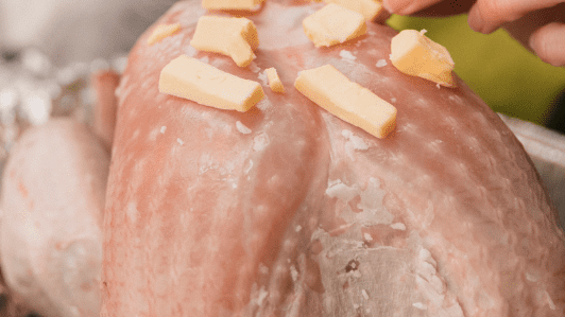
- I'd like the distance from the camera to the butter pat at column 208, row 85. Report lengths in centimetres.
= 33.5
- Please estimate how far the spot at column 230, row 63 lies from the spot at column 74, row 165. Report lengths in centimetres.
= 14.5
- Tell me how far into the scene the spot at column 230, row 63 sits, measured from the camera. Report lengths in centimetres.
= 35.3
